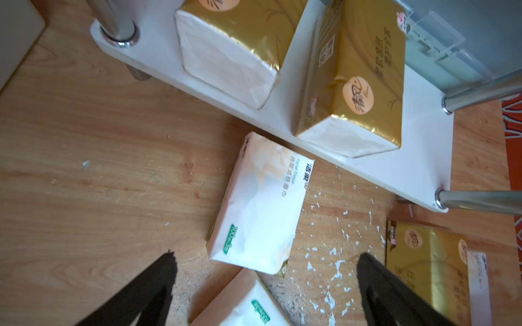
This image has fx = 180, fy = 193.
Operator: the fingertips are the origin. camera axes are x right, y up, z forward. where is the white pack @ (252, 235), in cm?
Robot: -1.2, -2.7, 9.7
